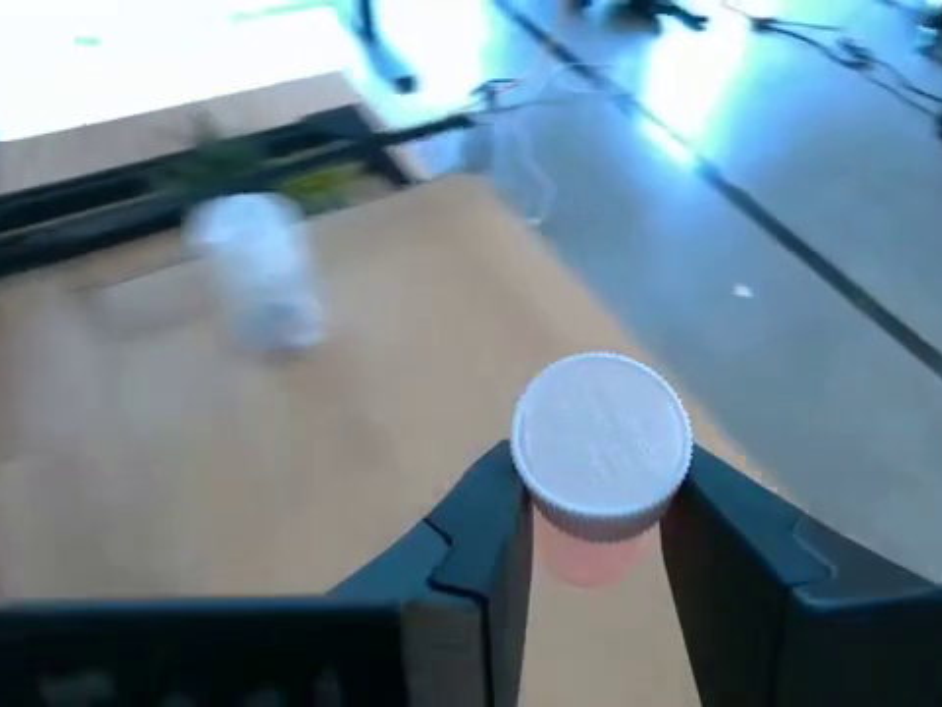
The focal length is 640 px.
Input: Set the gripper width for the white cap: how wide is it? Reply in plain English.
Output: 25 millimeters wide.
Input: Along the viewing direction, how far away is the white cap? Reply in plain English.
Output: About 89 millimeters.
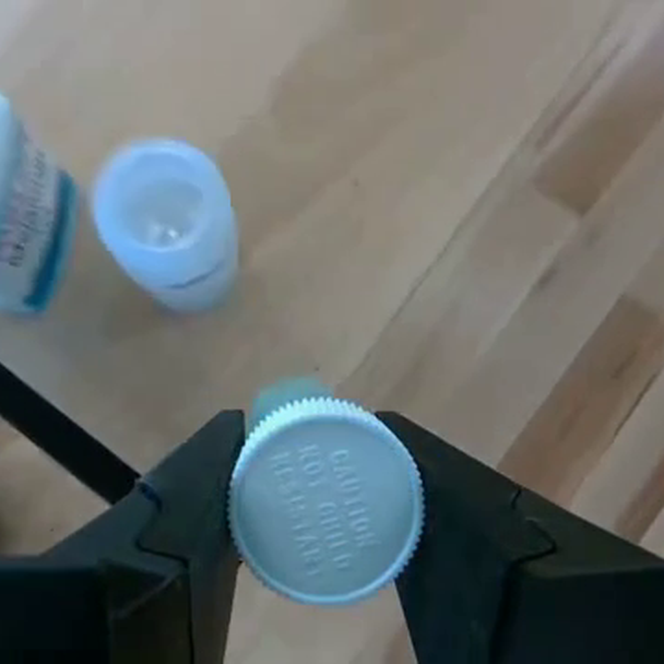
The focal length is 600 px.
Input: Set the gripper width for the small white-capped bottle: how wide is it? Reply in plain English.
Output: 27 millimeters wide.
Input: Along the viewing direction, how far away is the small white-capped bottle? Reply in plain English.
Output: About 81 millimeters.
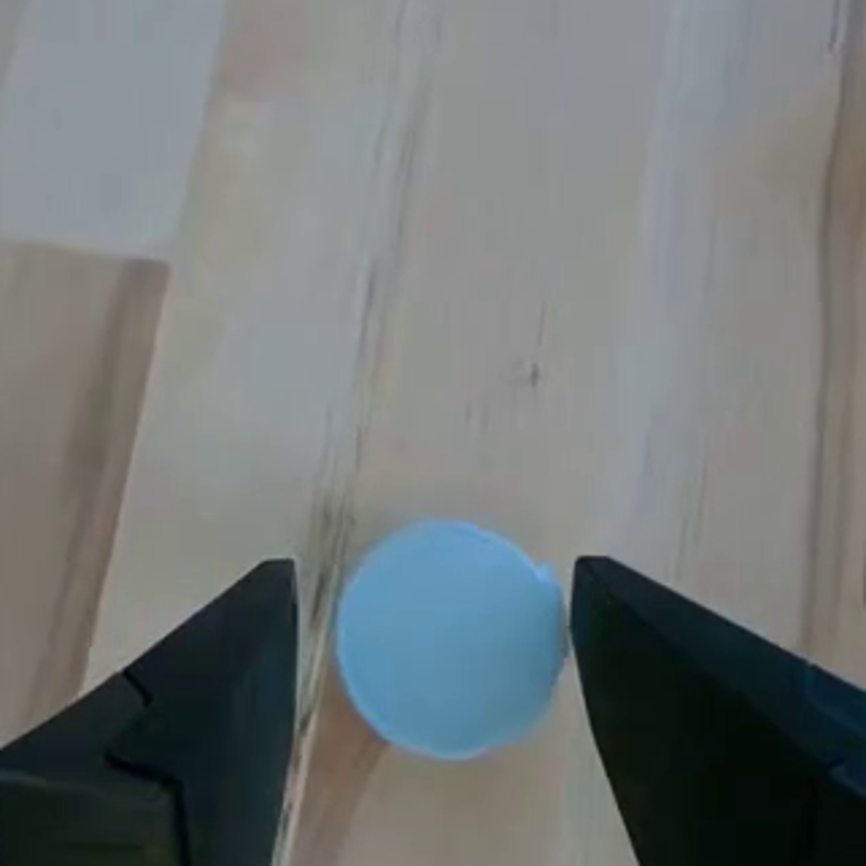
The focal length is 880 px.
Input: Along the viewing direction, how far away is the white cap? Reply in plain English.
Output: About 100 millimeters.
